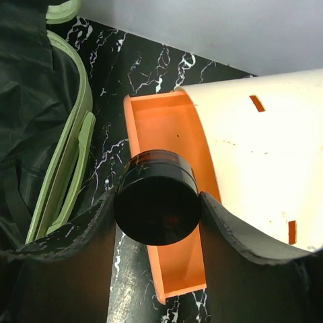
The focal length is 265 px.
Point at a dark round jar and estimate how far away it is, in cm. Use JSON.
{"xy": [157, 205], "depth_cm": 13.1}
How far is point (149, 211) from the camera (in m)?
0.132
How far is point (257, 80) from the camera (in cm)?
26.9
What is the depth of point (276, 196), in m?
0.214
